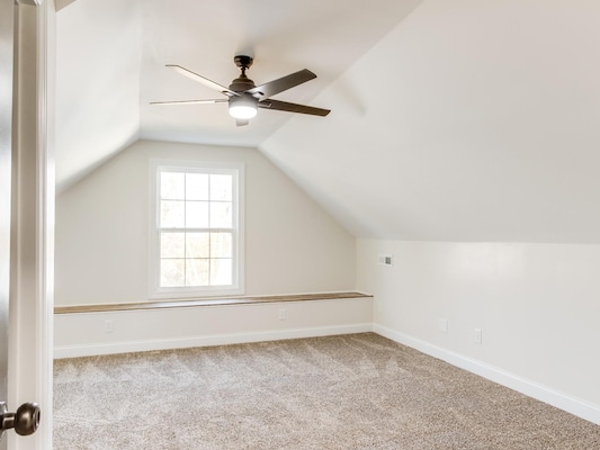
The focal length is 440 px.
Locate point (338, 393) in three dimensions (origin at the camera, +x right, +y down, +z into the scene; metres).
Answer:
(0.30, 1.31, 3.38)

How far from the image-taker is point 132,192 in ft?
16.3

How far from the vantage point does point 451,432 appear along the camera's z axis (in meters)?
2.69

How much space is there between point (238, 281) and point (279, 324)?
29.4 inches

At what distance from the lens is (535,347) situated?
3277mm

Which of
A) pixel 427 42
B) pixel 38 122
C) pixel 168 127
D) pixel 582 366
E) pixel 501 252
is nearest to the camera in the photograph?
pixel 38 122

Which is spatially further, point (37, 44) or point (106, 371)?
point (106, 371)

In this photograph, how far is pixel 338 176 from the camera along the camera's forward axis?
14.6 ft

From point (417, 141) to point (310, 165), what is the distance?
178cm

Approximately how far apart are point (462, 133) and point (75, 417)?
125 inches

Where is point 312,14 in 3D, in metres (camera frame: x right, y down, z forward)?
(0.06, -1.09, 2.25)

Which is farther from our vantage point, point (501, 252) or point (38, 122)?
point (501, 252)

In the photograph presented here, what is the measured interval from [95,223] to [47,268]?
391 cm

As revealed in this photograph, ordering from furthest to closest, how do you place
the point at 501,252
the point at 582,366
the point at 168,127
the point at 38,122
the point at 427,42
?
the point at 168,127 > the point at 501,252 > the point at 582,366 > the point at 427,42 > the point at 38,122

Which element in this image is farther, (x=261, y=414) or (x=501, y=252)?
(x=501, y=252)

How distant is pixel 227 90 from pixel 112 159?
2.79m

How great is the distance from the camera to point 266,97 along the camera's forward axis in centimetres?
278

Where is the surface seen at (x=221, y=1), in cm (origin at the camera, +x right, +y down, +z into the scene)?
(-38, -109, 215)

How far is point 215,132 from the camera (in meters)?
4.64

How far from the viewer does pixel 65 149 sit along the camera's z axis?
3.28 meters

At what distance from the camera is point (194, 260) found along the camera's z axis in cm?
529

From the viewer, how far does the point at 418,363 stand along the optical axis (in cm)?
410

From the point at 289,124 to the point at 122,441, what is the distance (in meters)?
2.92
